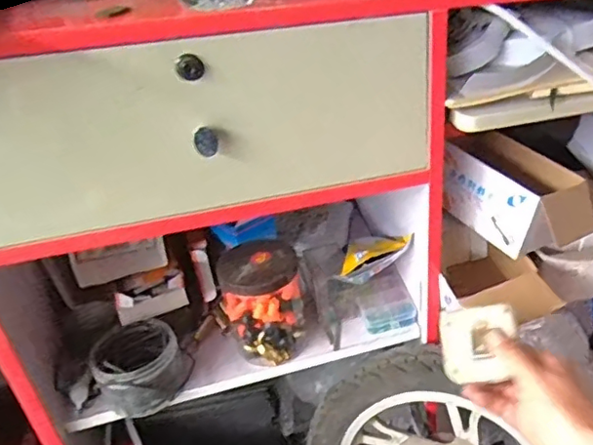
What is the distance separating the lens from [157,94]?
1.522ft

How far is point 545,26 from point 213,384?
0.53 m

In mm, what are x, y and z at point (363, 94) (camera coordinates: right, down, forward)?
(88, -166, 730)

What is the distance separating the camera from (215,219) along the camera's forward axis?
543 mm

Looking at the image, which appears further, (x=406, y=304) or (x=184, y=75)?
(x=406, y=304)

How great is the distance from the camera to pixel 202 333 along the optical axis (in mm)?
720

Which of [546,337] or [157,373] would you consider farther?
[546,337]

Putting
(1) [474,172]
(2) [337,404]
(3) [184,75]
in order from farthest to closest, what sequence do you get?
(2) [337,404] → (1) [474,172] → (3) [184,75]

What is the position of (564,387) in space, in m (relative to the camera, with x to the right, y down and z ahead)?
(0.201, 0.125, 0.404)

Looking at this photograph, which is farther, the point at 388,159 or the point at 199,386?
the point at 388,159

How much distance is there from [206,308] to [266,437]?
0.937 feet

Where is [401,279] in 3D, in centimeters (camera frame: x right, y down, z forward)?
(13.8, 7.4, 73.2)

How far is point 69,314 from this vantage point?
27.77 inches

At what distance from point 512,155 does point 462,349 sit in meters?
0.29

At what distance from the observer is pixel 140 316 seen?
663 millimetres

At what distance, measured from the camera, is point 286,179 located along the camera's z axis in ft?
2.48

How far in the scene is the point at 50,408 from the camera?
0.62 m

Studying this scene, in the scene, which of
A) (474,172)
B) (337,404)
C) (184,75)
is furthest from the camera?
(337,404)

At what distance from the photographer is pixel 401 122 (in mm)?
740

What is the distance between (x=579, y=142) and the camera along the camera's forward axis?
2.510 ft

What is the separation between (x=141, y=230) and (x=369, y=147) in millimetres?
334

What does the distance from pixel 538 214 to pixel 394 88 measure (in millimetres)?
261

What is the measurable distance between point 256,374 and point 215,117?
1.030 ft
